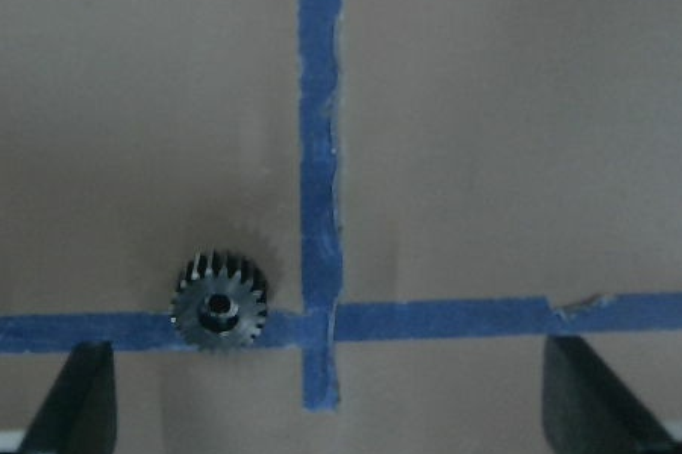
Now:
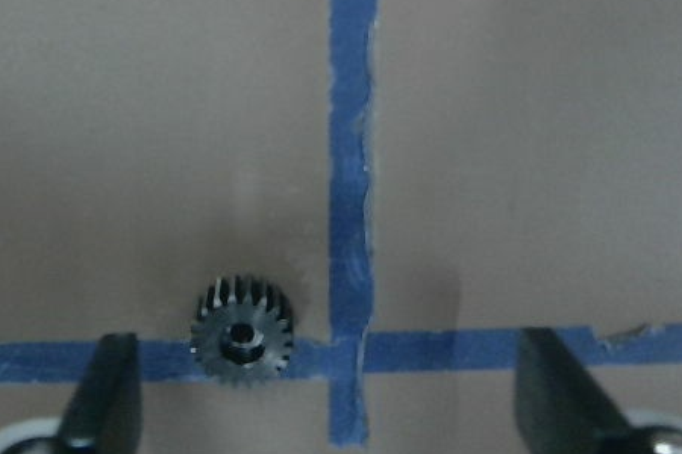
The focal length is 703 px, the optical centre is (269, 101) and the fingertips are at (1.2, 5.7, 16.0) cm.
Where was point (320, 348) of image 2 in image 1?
[294, 318]
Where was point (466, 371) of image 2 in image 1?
[430, 339]
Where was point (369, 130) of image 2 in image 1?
[336, 116]
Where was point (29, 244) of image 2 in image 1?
[20, 223]
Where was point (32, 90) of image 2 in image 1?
[23, 79]
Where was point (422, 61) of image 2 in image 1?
[385, 51]
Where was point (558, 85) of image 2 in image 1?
[511, 72]
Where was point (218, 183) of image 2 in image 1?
[197, 166]
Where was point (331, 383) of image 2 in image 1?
[304, 351]
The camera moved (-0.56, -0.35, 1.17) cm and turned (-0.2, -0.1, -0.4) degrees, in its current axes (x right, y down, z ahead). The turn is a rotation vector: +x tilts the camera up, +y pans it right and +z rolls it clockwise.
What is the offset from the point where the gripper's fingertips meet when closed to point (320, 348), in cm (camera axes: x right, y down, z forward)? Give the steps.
Same point in image 1: (294, 318)
Lens distortion: small
Corrected for the turn = (294, 318) rotated by (0.2, 0.1, 0.4) degrees = (294, 316)
Shift in y = 316 - 348 = -32 px
Pixels from centre = 316 - 101 = 215 px
Depth = (focal length * move down - pixels from centre * move ahead) / shift = (703 * (-0.35) - 215 * 1.17) / (-32) = (-246.05 - 251.55) / (-32) = -497.6 / (-32) = 15.6 cm
Right of the camera = (x - centre x) * depth / focal length = (320 - 269) * 15.6 / 703 = 1.1 cm
Down from the camera = (y - centre y) * depth / focal length = (348 - 101) * 15.6 / 703 = 5.5 cm
Offset = (right, down, depth) - fingertips = (1.1, 5.5, 15.6) - (1.2, 5.7, 16.0) = (-0.1, -0.2, -0.4) cm
Between the fingers? yes
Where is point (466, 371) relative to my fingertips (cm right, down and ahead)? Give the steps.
Same point in image 1: (430, 339)
Lens distortion: small
Corrected for the turn = (430, 339) rotated by (0.2, 0.1, 0.4) degrees = (429, 337)
Shift in x = 429 - 466 = -37 px
Pixels from centre = 429 - 269 = 160 px
Depth = (focal length * move right - pixels from centre * move ahead) / shift = (703 * (-0.56) - 160 * 1.17) / (-37) = (-393.68 - 187.2) / (-37) = -580.88 / (-37) = 15.7 cm
Right of the camera = (x - centre x) * depth / focal length = (466 - 269) * 15.7 / 703 = 4.4 cm
Down from the camera = (y - centre y) * depth / focal length = (371 - 101) * 15.7 / 703 = 6.0 cm
Offset = (right, down, depth) - fingertips = (4.4, 6.0, 15.7) - (1.2, 5.7, 16.0) = (3.2, 0.3, -0.3) cm
Between the fingers? maybe
